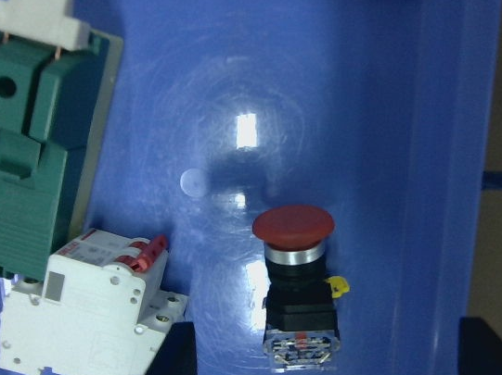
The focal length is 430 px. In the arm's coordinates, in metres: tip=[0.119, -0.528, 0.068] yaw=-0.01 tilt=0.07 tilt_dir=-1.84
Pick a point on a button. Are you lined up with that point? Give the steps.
Button: pixel (295, 285)
Where the gripper would land: (318, 280)
Error right in the picture ~ -0.011 m
Error up in the picture ~ -0.001 m
Picture right, in the arm's axes = (cos(yaw), sin(yaw)) = (cos(-0.01), sin(-0.01)) = (1.000, -0.010)
Picture up, in the arm's axes = (-sin(yaw), cos(yaw)) = (0.010, 1.000)
Move = error right * picture right + error up * picture up = -0.011 * (1.000, -0.010) + (-0.001) * (0.010, 1.000) = (-0.011, -0.001) m
New position = tip + move = (0.119, -0.528) + (-0.011, -0.001) = (0.108, -0.529) m
Length of the move = sqrt((-0.011)**2 + (-0.001)**2) = 0.011 m
Lined up (within 0.02 m)? 0.011 < 0.02, so yes
